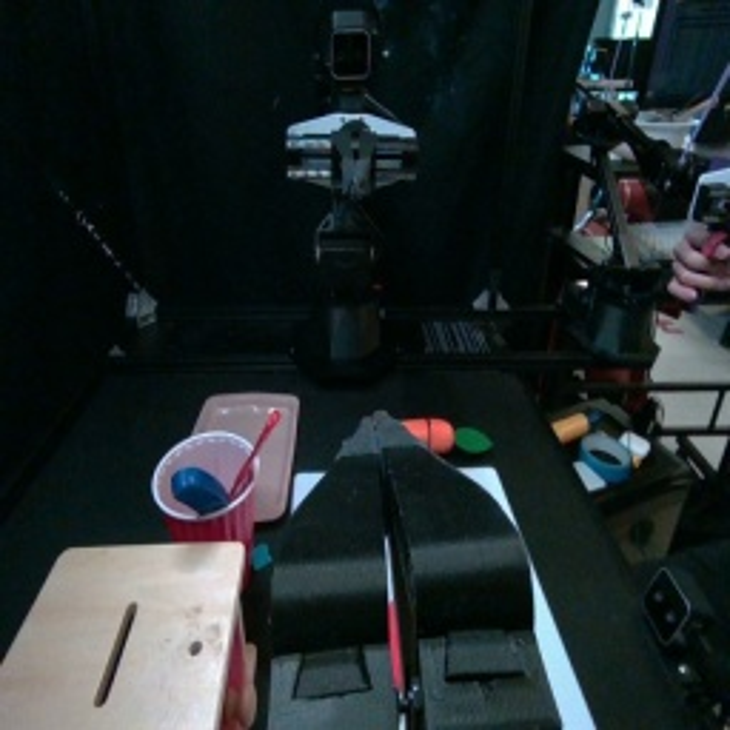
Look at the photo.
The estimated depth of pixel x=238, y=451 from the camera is 43.1 centimeters.
